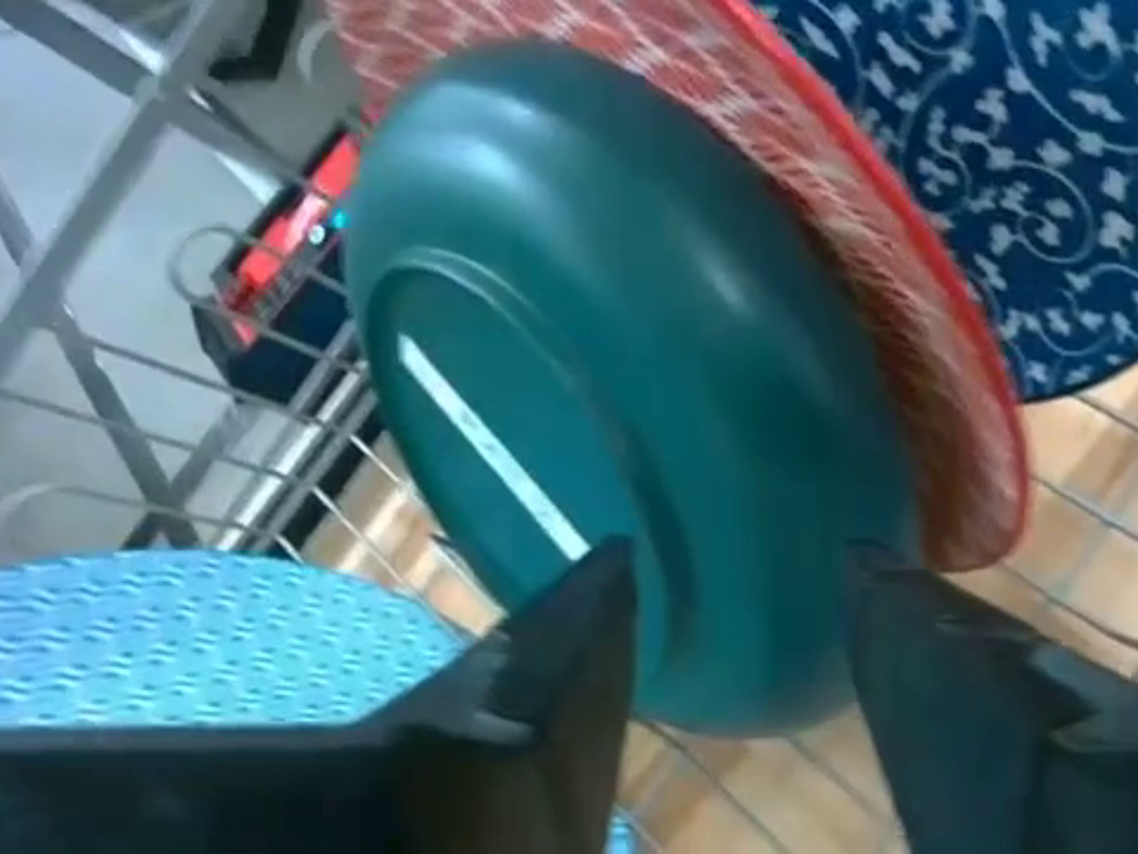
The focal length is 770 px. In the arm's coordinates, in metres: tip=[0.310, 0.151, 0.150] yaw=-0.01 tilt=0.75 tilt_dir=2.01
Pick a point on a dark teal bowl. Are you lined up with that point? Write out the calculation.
Dark teal bowl: pixel (619, 404)
Spot straight below the gripper: (799, 593)
Error right in the image ≈ -0.027 m
Error up in the image ≈ 0.034 m
Image right, in the arm's axes = (cos(yaw), sin(yaw)) = (cos(-0.01), sin(-0.01)) = (1.000, -0.010)
Image up, in the arm's axes = (-sin(yaw), cos(yaw)) = (0.010, 1.000)
Move = error right · image right + error up · image up = -0.027 · (1.000, -0.010) + 0.034 · (0.010, 1.000) = (-0.027, 0.034) m
Goal = tip + move = (0.310, 0.151) + (-0.027, 0.034) = (0.283, 0.185) m
Distance to move = √((-0.027)² + 0.034²) = 0.043 m
Lined up (within 0.02 m)? 0.043 ≥ 0.02, so no
